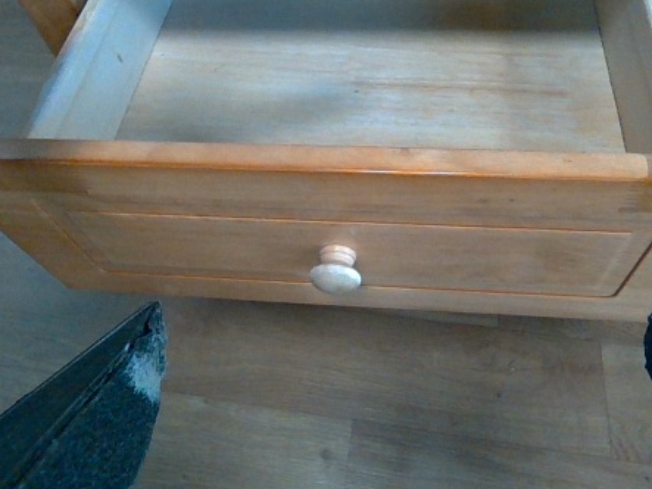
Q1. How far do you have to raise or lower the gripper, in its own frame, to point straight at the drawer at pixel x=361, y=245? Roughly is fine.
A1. 10 cm down

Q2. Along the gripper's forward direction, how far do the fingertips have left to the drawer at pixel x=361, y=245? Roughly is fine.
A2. 16 cm

